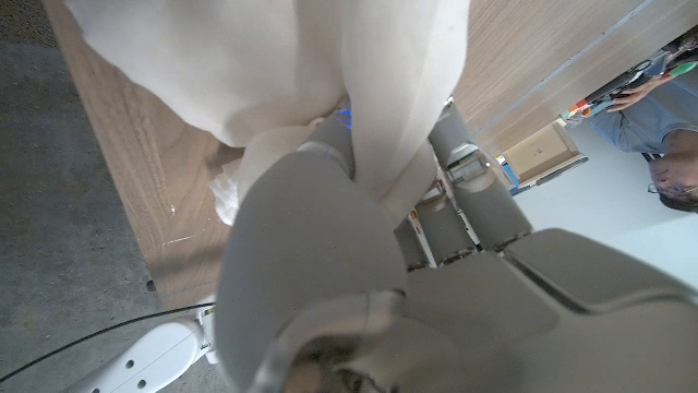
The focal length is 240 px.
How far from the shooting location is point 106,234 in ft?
2.250

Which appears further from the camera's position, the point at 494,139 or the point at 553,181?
the point at 553,181

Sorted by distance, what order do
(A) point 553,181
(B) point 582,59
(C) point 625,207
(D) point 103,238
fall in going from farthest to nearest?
(A) point 553,181, (C) point 625,207, (D) point 103,238, (B) point 582,59

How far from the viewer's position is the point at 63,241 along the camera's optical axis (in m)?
0.632

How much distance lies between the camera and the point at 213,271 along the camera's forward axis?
50.2 cm

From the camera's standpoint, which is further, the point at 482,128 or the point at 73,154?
the point at 73,154

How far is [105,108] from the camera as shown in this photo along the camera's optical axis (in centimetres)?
13.1

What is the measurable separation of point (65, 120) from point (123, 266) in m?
0.453

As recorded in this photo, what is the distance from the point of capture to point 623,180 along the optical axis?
159.4cm

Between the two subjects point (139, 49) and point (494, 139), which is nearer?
point (139, 49)

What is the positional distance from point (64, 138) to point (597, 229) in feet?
9.270

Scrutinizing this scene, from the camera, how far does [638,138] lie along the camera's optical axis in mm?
1090

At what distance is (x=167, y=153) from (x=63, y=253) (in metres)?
0.767

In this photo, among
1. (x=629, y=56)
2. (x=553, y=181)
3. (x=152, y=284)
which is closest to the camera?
(x=629, y=56)

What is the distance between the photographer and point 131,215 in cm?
22.4

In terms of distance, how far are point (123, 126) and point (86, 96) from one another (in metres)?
0.022

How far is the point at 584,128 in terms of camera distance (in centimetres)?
170.6

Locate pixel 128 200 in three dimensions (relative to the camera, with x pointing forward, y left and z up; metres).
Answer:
(0.204, 0.187, 0.006)

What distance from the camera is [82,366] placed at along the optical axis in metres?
0.583

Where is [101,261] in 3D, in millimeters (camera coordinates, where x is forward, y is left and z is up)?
(658, 676, -132)

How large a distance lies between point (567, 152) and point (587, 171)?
1.636 meters

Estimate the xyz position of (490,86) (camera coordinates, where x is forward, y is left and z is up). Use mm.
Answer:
(289, -167, 134)

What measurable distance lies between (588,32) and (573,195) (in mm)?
2090
